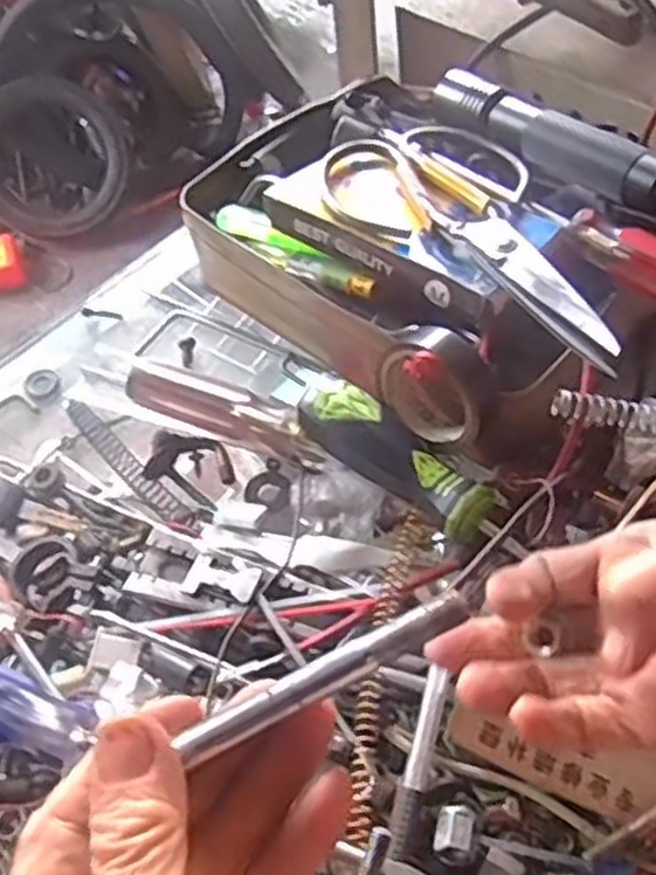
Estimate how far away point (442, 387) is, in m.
0.38
